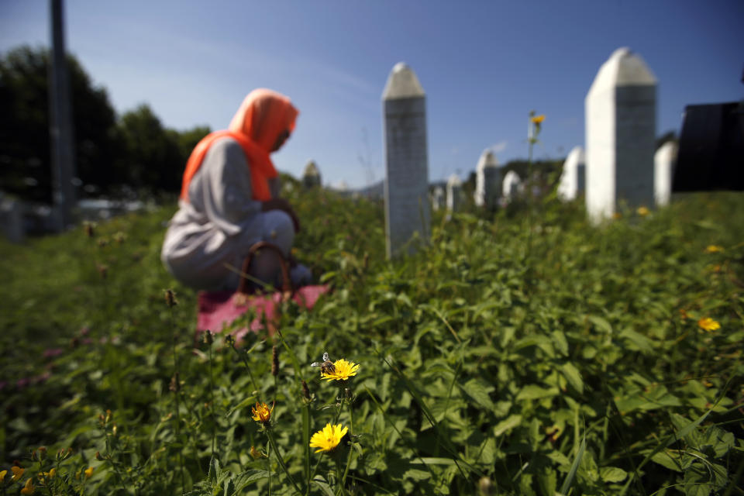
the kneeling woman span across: 53 centimetres
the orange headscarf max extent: 64 centimetres
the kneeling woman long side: 91 centimetres
